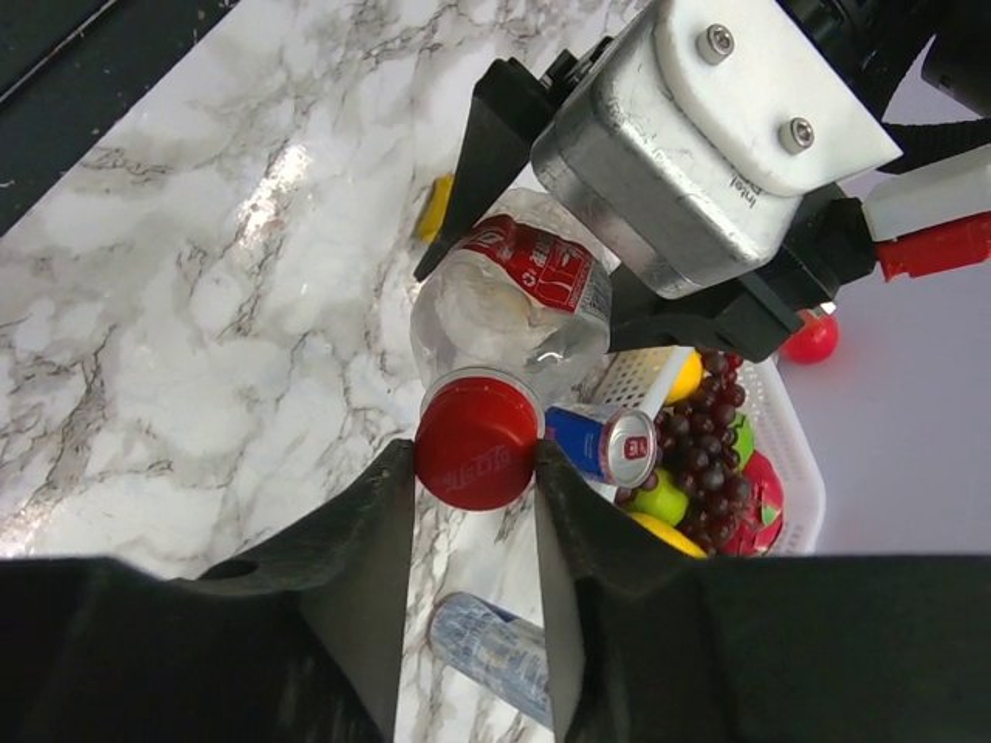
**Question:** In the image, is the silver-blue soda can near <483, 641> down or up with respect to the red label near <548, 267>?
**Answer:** Down

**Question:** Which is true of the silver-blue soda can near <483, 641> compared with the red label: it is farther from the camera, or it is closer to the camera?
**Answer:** Farther

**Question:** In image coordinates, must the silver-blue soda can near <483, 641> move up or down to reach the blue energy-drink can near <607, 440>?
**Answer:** Up

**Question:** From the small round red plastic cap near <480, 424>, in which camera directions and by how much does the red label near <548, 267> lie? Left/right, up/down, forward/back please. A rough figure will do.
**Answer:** 1 inch to the right, 2 inches up, 2 inches forward

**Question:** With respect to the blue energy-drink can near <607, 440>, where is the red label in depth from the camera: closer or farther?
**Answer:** Closer

